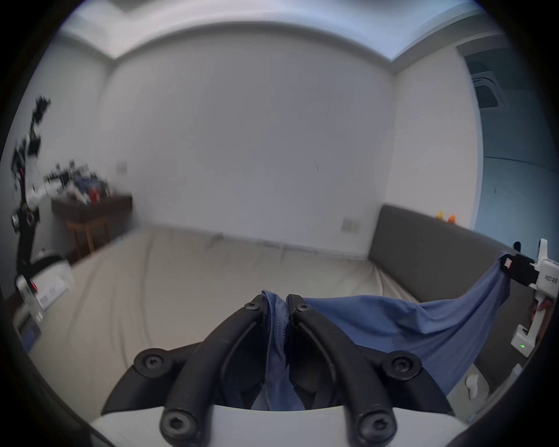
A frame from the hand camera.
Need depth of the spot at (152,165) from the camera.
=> 3.6ft
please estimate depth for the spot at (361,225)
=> 4.4ft
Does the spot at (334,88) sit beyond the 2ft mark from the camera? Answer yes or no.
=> Yes
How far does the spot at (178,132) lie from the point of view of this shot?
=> 3.4ft
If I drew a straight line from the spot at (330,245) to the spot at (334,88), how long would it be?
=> 4.4ft
